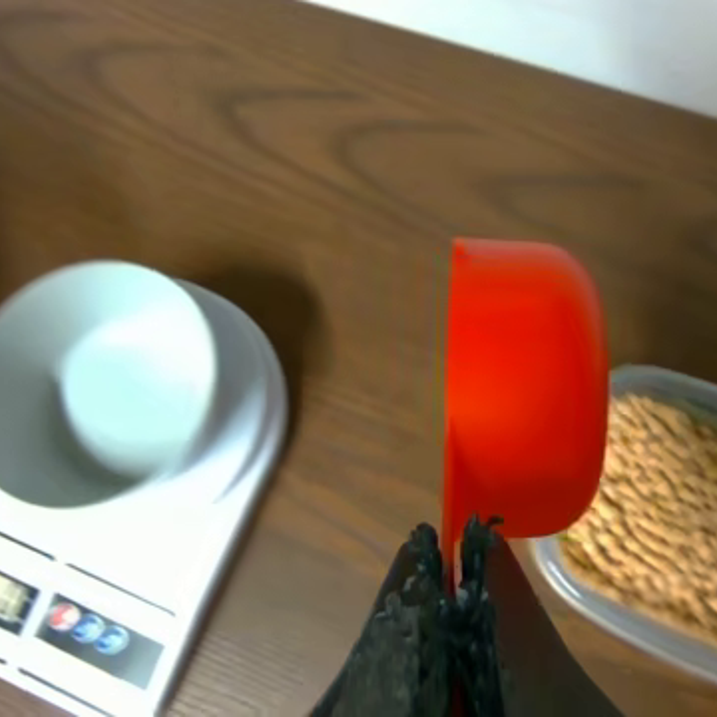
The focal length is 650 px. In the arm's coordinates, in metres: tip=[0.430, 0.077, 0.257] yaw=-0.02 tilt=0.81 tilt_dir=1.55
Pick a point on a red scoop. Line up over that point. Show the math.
Red scoop: at (524, 389)
Spot straight below the gripper: (433, 606)
Error right in the image: about 0.014 m
Error up in the image: about 0.031 m
Image right, in the arm's axes = (cos(yaw), sin(yaw)) = (cos(-0.02), sin(-0.02)) = (1.000, -0.020)
Image up, in the arm's axes = (-sin(yaw), cos(yaw)) = (0.020, 1.000)
Move = error right * image right + error up * image up = 0.014 * (1.000, -0.020) + 0.031 * (0.020, 1.000) = (0.015, 0.031) m
Target = tip + move = (0.430, 0.077) + (0.015, 0.031) = (0.445, 0.108) m
Distance to move = sqrt(0.015^2 + 0.031^2) = 0.034 m
Lined up to begin with (within 0.02 m)? 0.034 >= 0.02, so no
